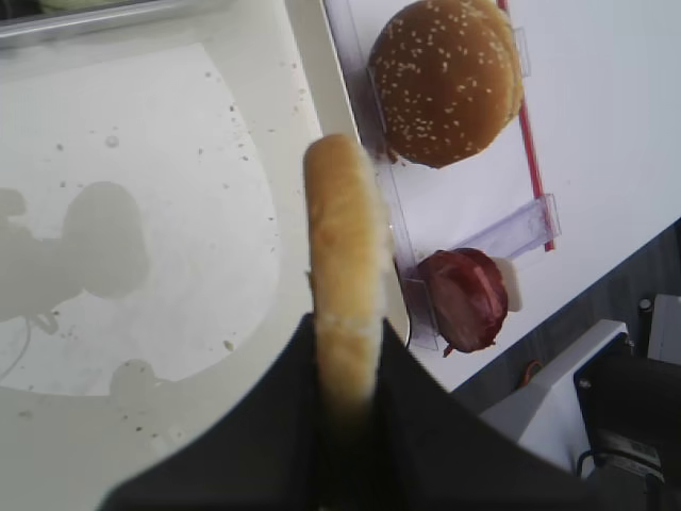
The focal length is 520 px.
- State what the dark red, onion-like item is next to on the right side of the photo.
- The dark red, onion-like item is next to a sesame-topped bun.
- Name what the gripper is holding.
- a golden-brown piece of bread or bun
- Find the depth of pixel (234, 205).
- Depth: 11.3 in.
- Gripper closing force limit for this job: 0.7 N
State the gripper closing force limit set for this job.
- The gripper closing force limit is 0.7 N.
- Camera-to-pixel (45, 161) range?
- I'd estimate 9.3 in.
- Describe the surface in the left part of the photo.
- a white, tray-like surface with crumbs and droplets
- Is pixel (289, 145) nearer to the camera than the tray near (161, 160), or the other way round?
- The closer one is the tray near (161, 160).
